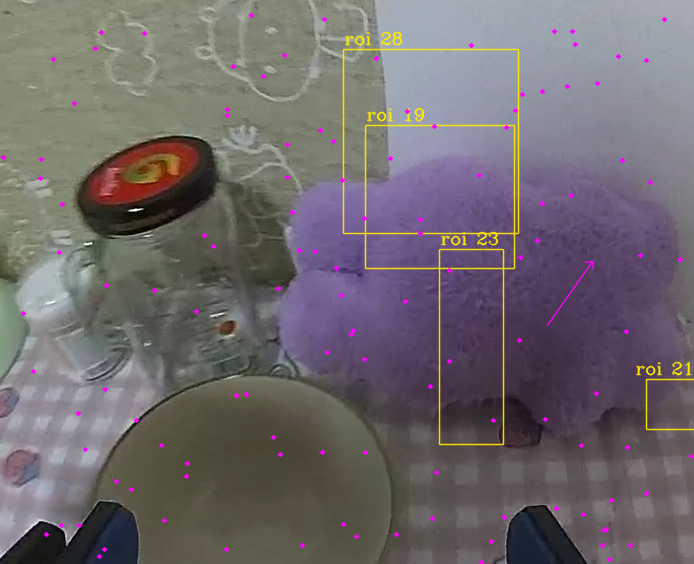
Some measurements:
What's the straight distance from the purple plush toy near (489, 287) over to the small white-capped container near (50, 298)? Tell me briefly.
Approximately 0.244 m.
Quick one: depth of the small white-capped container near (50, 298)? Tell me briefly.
About 0.297 m from the camera.
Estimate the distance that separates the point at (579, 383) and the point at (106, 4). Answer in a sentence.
I'd say 0.328 m.
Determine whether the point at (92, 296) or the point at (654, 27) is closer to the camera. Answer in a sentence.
The point at (654, 27) is in front.
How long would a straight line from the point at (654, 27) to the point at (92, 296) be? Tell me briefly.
Approximately 0.341 m.
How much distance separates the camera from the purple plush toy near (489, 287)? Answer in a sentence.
Its depth is about 0.258 m.
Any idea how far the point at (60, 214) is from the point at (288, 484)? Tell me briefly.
Roughly 0.281 m.
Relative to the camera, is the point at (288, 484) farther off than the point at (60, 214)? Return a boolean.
False
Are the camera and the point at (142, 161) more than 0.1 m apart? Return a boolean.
True
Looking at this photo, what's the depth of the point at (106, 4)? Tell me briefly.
Approximately 0.272 m.
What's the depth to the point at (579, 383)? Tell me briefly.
Approximately 0.261 m.
